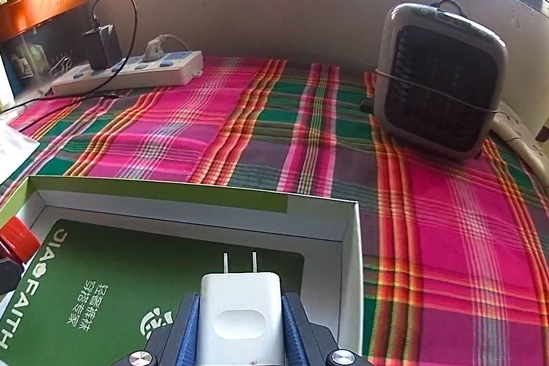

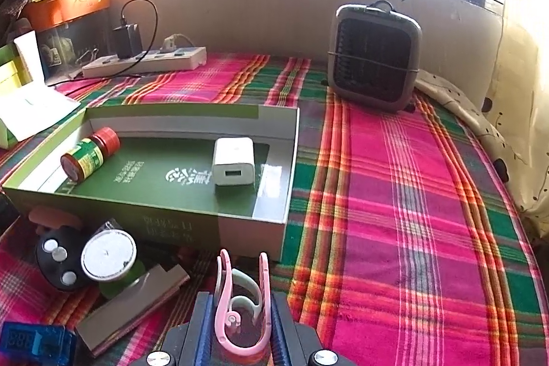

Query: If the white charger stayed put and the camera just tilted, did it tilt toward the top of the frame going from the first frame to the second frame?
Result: no
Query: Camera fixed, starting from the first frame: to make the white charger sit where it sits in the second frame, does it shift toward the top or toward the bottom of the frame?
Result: toward the top
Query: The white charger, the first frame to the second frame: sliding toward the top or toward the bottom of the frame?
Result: toward the top
